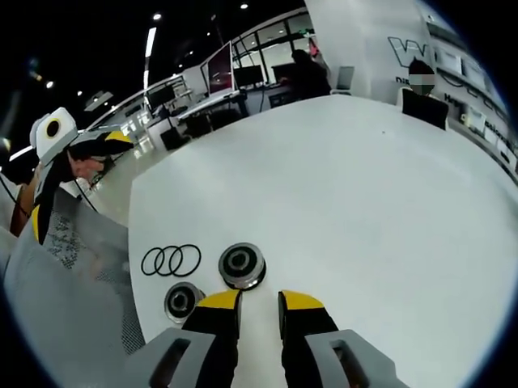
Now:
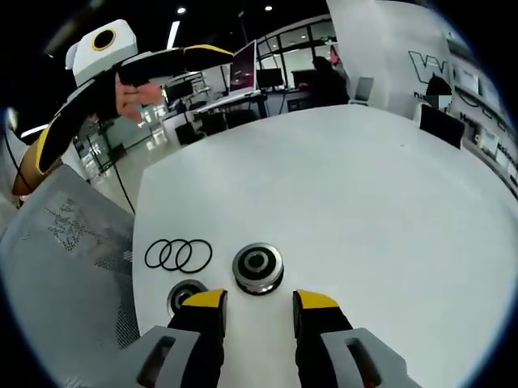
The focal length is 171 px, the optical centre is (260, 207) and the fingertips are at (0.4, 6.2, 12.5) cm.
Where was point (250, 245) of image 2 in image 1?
[234, 245]
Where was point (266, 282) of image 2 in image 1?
[250, 278]
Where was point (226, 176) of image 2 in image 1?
[211, 180]
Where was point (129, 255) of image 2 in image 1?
[127, 265]
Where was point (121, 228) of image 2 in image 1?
[116, 240]
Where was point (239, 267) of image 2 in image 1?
[224, 266]
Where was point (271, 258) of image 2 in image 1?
[252, 256]
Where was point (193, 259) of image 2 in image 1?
[185, 263]
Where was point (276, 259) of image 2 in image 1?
[257, 256]
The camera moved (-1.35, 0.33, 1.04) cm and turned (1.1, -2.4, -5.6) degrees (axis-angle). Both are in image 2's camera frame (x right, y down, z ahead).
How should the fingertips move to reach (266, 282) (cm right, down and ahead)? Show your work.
Match in image 1: (250, 278)
Lens distortion: too large to triangulate
Depth by eye ≈ 12.0 cm
Right of the camera ≈ 0.5 cm
Down from the camera ≈ 5.6 cm
Offset = (right, down, depth) - fingertips = (0.5, 5.6, 12.0) - (0.4, 6.2, 12.5) = (0.1, -0.6, -0.5) cm
Is that point where the fingertips would close? yes
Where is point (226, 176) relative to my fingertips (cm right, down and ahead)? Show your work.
Match in image 1: (211, 180)
Lens distortion: small
Without the rotation = (211, 180) rotated by (-1.1, 2.4, 5.6) degrees = (221, 179)
Parallax in x = 221 - 226 = -5 px, too small to triangulate
Depth by eye ≈ 29.0 cm
Right of the camera ≈ -5.9 cm
Down from the camera ≈ -5.4 cm
Offset = (right, down, depth) - fingertips = (-5.9, -5.4, 29.0) - (0.4, 6.2, 12.5) = (-6.3, -11.6, 16.5) cm
Is that point where the fingertips would close? no
